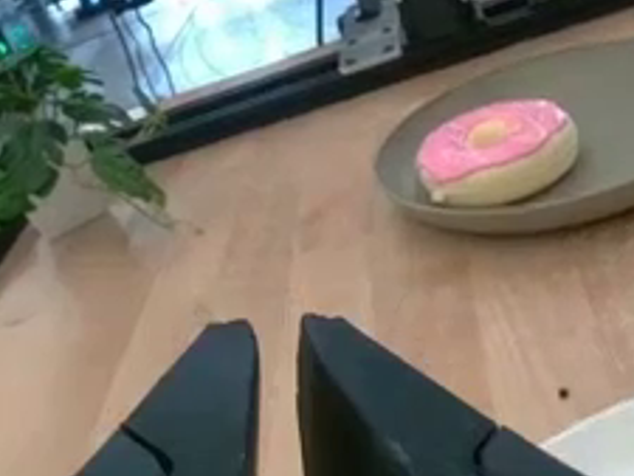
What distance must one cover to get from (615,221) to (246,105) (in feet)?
1.163

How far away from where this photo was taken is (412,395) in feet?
0.275

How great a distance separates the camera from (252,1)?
2.978 meters

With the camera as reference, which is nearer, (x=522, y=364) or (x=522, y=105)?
(x=522, y=364)

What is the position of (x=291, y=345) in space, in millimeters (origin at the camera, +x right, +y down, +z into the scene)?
(-14, 52, 457)

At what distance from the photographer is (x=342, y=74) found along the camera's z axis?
2.335 ft

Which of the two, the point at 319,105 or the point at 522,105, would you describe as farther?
the point at 319,105

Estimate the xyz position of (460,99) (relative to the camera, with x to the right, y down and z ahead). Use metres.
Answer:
(0.089, -0.088, 0.592)

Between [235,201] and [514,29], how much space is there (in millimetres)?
240

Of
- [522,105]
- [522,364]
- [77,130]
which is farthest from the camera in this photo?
[77,130]

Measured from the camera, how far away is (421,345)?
421 millimetres

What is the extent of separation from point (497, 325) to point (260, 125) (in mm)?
362

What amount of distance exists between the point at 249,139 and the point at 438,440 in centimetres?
65.9

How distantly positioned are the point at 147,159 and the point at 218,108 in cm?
7.3

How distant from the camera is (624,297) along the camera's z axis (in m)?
0.402

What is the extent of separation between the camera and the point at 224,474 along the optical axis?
68 millimetres

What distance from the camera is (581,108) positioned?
1.797ft

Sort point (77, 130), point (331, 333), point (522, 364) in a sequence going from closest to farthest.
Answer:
point (331, 333) → point (522, 364) → point (77, 130)

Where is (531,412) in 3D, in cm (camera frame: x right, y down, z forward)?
(7.9, 6.5, 36.2)

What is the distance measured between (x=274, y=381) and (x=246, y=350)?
1.137 feet

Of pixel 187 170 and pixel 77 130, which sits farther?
pixel 187 170

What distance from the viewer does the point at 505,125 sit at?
0.492 metres

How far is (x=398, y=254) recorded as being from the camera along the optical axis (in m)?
0.492
